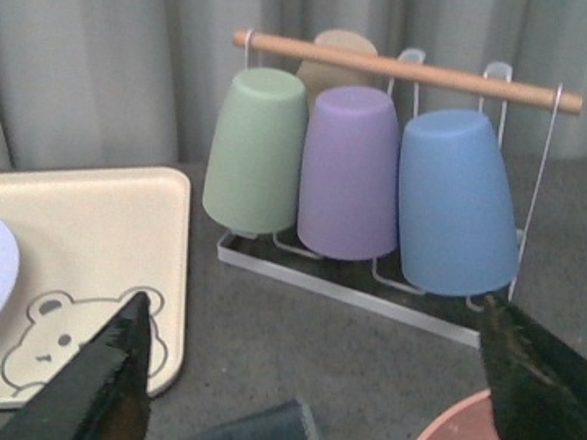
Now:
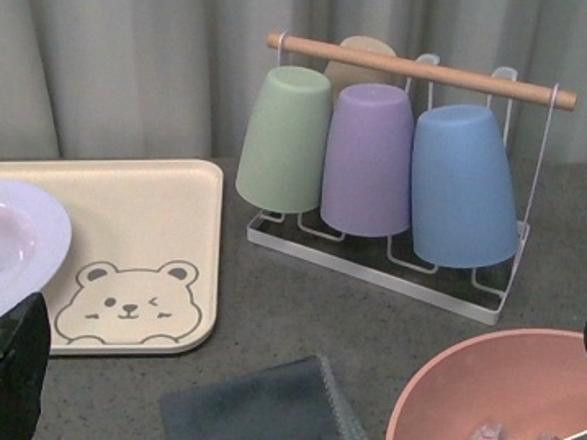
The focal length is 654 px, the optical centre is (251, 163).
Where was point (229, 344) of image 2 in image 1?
[199, 386]
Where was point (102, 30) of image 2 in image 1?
[49, 28]
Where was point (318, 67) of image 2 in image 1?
[290, 68]
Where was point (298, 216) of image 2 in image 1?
[272, 234]
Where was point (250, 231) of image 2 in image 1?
[221, 249]
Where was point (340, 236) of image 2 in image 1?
[320, 255]
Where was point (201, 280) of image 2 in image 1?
[167, 310]
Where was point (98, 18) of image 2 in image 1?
[45, 16]
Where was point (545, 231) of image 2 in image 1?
[542, 238]
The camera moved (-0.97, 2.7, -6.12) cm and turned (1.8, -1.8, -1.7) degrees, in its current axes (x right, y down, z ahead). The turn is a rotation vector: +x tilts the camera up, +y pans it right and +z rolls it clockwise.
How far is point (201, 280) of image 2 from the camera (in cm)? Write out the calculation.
Match in image 1: (167, 310)
Lens distortion: small
With the camera's turn undone = (167, 310) rotated by (-1.8, 1.8, 1.7) degrees = (183, 329)
Parallax in y = 329 - 280 = 49 px
Pixels from centre = 329 - 163 = 166 px
Depth = (focal length * move down - pixels from centre * move ahead) / parallax = (654 * 2.7 - 166 * (-6.12)) / 49 = (1765.8 - (-1015.92)) / 49 = 2781.72 / 49 = 56.8 cm
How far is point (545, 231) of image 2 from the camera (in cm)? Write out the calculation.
Match in image 1: (542, 238)
Lens distortion: small
With the camera's turn undone = (542, 238) rotated by (-1.8, 1.8, 1.7) degrees = (566, 269)
Parallax in y = 269 - 231 = 38 px
Pixels from centre = 269 - 163 = 106 px
Depth = (focal length * move down - pixels from centre * move ahead) / parallax = (654 * 2.7 - 106 * (-6.12)) / 38 = (1765.8 - (-648.72)) / 38 = 2414.52 / 38 = 63.5 cm
